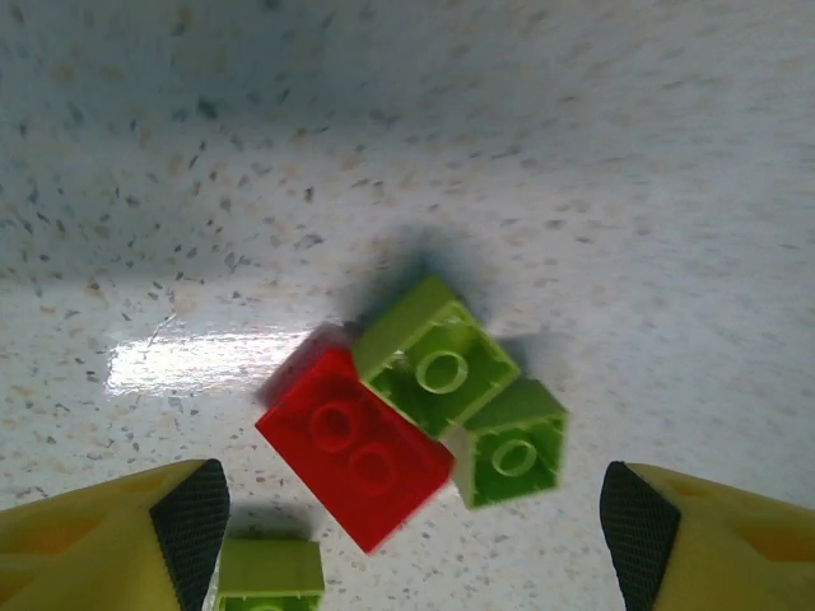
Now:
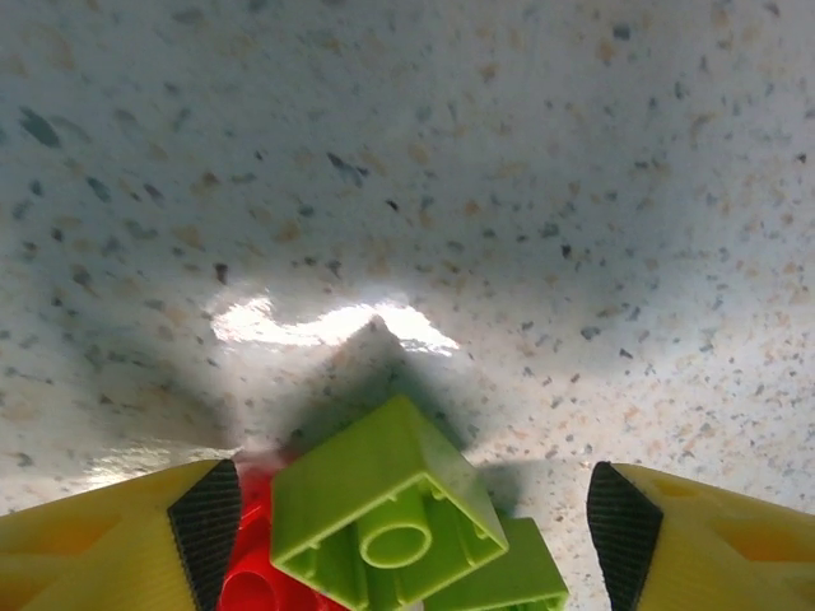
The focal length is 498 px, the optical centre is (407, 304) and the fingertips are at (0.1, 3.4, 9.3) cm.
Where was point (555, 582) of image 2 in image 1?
[557, 406]
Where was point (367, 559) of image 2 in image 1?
[424, 385]
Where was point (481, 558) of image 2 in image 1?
[500, 378]
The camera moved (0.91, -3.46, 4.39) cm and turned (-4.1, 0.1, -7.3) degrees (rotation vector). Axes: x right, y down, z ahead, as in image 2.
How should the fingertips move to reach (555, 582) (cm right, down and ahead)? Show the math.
Same point in image 1: (557, 406)
Lens distortion: small
With the camera's turn undone = (557, 406) rotated by (4.1, -0.1, 7.3) degrees = (542, 387)
Disparity in y = 387 - 582 = -195 px
Pixels from centre = 387 - 304 = 83 px
Depth = (focal length · move down - pixels from centre · move ahead) / disparity = (498 · (-3.46) - 83 · 4.39) / (-195) = (-1723.08 - 364.37) / (-195) = -2087.45 / (-195) = 10.7 cm
Right of the camera = (x - centre x) · depth / focal length = (555 - 407) · 10.7 / 498 = 3.2 cm
Down from the camera = (y - centre y) · depth / focal length = (582 - 304) · 10.7 / 498 = 6.0 cm
From the fingertips = (right, down, depth) - fingertips = (3.2, 6.0, 10.7) - (0.1, 3.4, 9.3) = (3.1, 2.6, 1.4) cm
Between the fingers? no
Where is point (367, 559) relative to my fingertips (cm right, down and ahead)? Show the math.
Same point in image 1: (424, 385)
Lens distortion: small
With the camera's turn undone = (424, 385) rotated by (4.1, -0.1, 7.3) degrees = (415, 350)
Disparity in y = 350 - 559 = -209 px
Pixels from centre = 350 - 304 = 46 px
Depth = (focal length · move down - pixels from centre · move ahead) / disparity = (498 · (-3.46) - 46 · 4.39) / (-209) = (-1723.08 - 201.94) / (-209) = -1925.02 / (-209) = 9.2 cm
Right of the camera = (x - centre x) · depth / focal length = (367 - 407) · 9.2 / 498 = -0.7 cm
Down from the camera = (y - centre y) · depth / focal length = (559 - 304) · 9.2 / 498 = 4.7 cm
From the fingertips = (right, down, depth) - fingertips = (-0.7, 4.7, 9.2) - (0.1, 3.4, 9.3) = (-0.8, 1.3, -0.1) cm
Between the fingers? maybe
